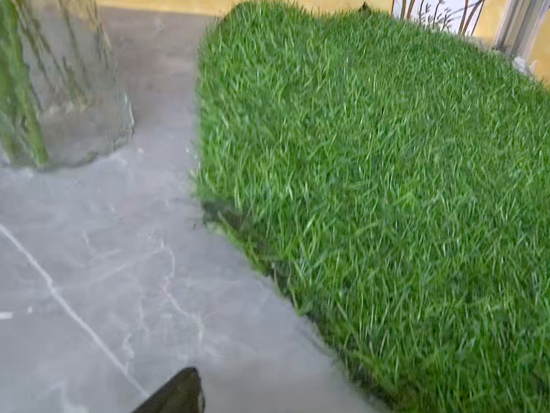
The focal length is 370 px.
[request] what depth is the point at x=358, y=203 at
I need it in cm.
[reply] Roughly 21.0 cm from the viewpoint.
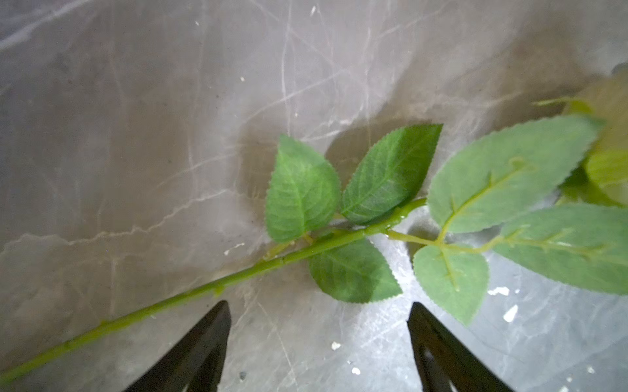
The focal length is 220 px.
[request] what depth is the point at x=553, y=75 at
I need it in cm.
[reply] Roughly 11.1 cm from the viewpoint.
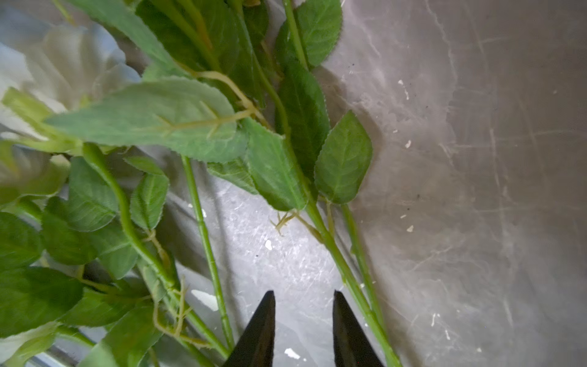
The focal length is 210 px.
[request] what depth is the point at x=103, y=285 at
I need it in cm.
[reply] Roughly 14.4 cm from the viewpoint.
